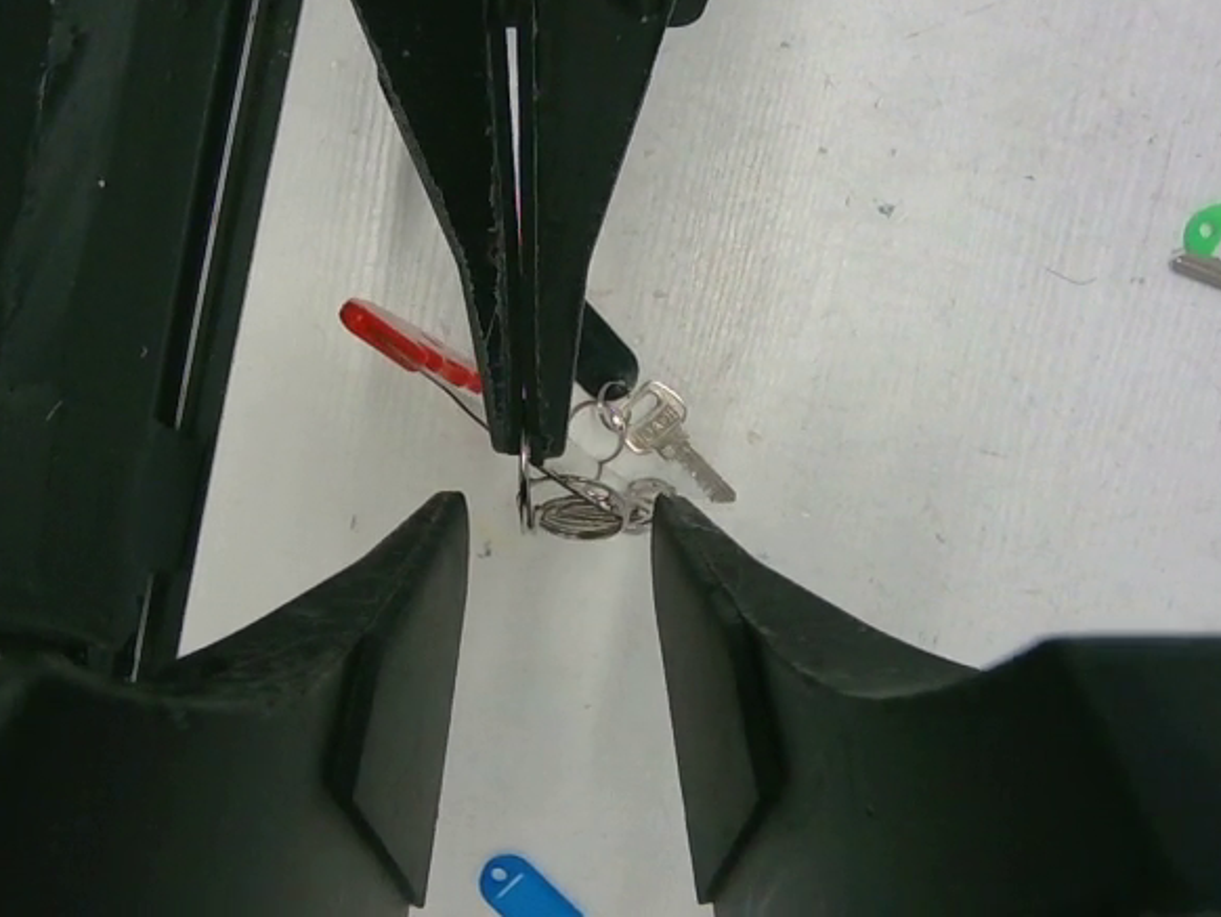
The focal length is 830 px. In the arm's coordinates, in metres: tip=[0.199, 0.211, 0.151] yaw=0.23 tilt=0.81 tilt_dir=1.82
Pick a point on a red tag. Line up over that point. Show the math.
Red tag: at (401, 340)
Where the gripper would land: (572, 439)
Offset right in the picture ≈ -0.061 m
Offset up in the picture ≈ 0.036 m
Picture right, in the arm's axes = (cos(yaw), sin(yaw)) = (cos(0.23), sin(0.23)) = (0.974, 0.228)
Picture up, in the arm's axes = (-sin(yaw), cos(yaw)) = (-0.228, 0.974)
Move = offset right × picture right + offset up × picture up = -0.061 × (0.974, 0.228) + 0.036 × (-0.228, 0.974) = (-0.068, 0.021) m
Goal = tip + move = (0.199, 0.211) + (-0.068, 0.021) = (0.131, 0.232) m
Length of the move = √((-0.068)² + 0.021²) = 0.071 m
Lined up before moving (within 0.02 m)? 0.071 ≥ 0.02, so no
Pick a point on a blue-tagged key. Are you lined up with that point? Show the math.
Blue-tagged key: at (515, 886)
Where the gripper would land: (572, 439)
Offset right in the picture ≈ -0.021 m
Offset up in the picture ≈ -0.170 m
Picture right, in the arm's axes = (cos(yaw), sin(yaw)) = (cos(0.23), sin(0.23)) = (0.974, 0.228)
Picture up, in the arm's axes = (-sin(yaw), cos(yaw)) = (-0.228, 0.974)
Move = offset right × picture right + offset up × picture up = -0.021 × (0.974, 0.228) + (-0.170) × (-0.228, 0.974) = (0.018, -0.170) m
Goal = tip + move = (0.199, 0.211) + (0.018, -0.170) = (0.217, 0.041) m
Length of the move = √(0.018² + (-0.170)²) = 0.171 m
Lined up (within 0.02 m)? 0.171 ≥ 0.02, so no
